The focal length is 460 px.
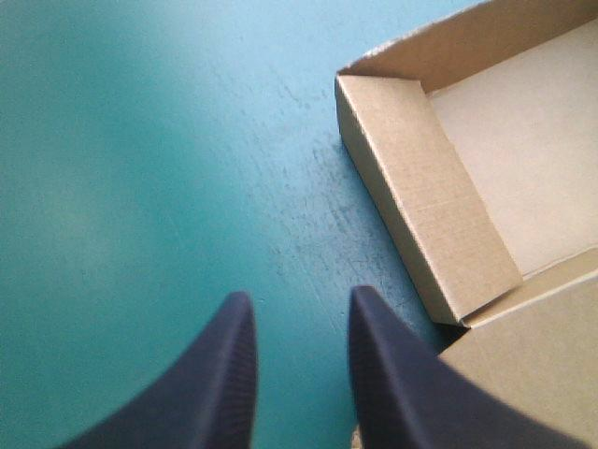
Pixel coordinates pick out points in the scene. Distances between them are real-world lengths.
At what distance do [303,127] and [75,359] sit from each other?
29.0cm

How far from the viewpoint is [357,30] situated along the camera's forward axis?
44.4 cm

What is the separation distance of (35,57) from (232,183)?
26.0 centimetres

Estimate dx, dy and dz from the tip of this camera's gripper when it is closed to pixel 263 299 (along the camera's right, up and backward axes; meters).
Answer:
(-0.030, -0.053, -0.280)

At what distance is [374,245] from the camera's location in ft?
1.303

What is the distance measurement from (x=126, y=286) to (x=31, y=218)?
12.1 centimetres

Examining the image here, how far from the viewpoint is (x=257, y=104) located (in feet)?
1.454

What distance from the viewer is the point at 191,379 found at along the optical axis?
0.255 feet

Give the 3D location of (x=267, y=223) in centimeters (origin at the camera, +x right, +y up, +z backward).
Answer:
(-2.5, -1.9, -41.5)

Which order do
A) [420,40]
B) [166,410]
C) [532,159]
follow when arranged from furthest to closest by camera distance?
1. [532,159]
2. [420,40]
3. [166,410]

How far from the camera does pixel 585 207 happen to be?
379 mm

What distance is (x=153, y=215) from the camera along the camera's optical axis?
432 millimetres

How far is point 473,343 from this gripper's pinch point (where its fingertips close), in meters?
0.194

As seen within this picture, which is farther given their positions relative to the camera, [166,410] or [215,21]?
[215,21]

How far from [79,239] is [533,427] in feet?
1.448

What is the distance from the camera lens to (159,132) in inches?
17.74

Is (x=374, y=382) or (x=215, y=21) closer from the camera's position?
(x=374, y=382)

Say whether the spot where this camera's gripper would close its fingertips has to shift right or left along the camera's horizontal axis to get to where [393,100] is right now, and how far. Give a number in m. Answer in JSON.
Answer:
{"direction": "right", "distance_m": 0.067}

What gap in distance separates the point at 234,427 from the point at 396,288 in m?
0.317

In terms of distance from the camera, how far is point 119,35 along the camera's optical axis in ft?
1.581

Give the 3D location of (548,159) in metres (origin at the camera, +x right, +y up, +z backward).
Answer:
(0.213, 0.035, -0.392)

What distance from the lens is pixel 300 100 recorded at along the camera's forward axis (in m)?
0.437

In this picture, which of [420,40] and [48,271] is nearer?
[420,40]

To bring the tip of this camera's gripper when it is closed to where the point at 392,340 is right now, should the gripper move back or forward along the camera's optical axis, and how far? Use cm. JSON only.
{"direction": "back", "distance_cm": 3.1}

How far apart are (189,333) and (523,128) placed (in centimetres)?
33.8

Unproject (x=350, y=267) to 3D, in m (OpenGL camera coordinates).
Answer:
(0.047, -0.056, -0.396)

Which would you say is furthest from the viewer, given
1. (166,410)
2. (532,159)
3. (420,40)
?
(532,159)
